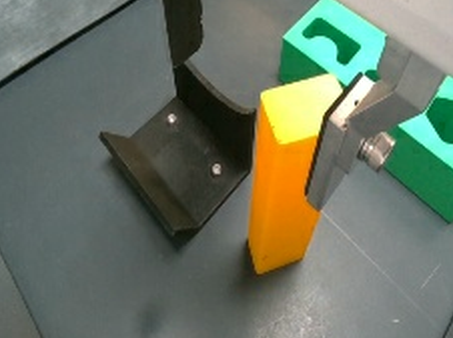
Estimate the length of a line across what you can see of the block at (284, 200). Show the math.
Physical size ≈ 14.5 cm
Edge pixels: (275, 267), (302, 83)
Size in pixels = √((302 - 275)² + (267 - 83)²) = 186 px
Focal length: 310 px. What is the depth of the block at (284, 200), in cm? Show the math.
Distance = focal length · physical size / size in pixels = 310 · 14.5 / 186 = 24.2 cm
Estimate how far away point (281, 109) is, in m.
0.182
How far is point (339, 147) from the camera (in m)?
0.122
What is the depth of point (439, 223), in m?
0.318
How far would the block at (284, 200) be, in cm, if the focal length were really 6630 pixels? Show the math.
Distance = focal length · physical size / size in pixels = 6630 · 14.5 / 186 = 516.9 cm
